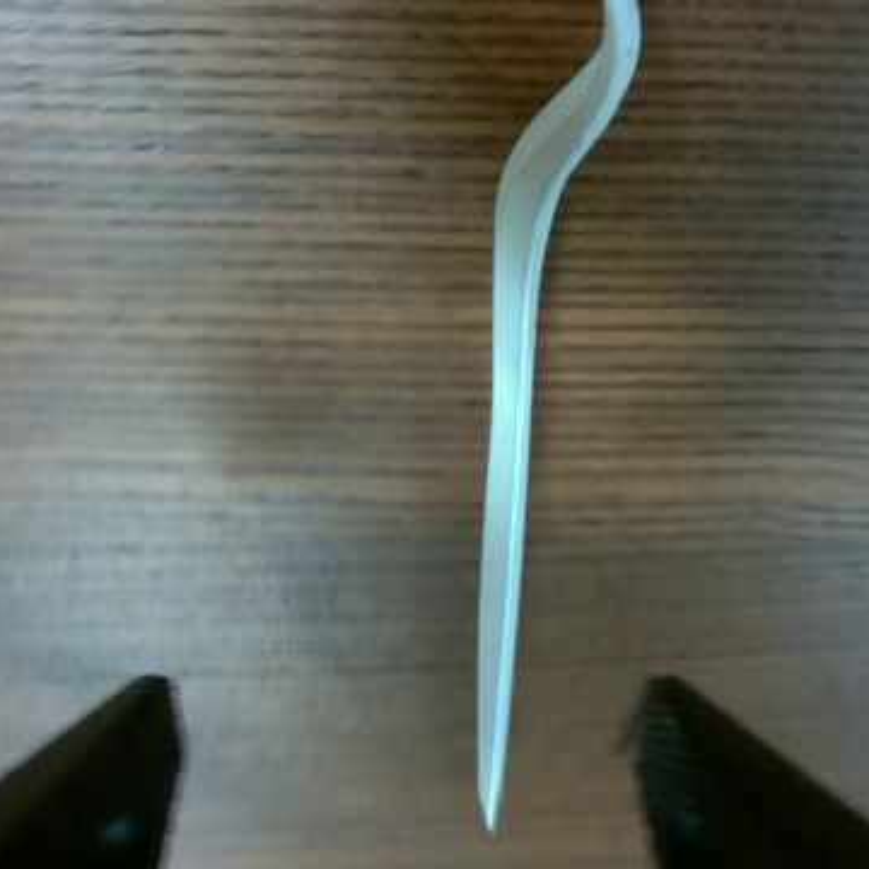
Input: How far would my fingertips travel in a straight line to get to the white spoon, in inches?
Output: 2.9 in
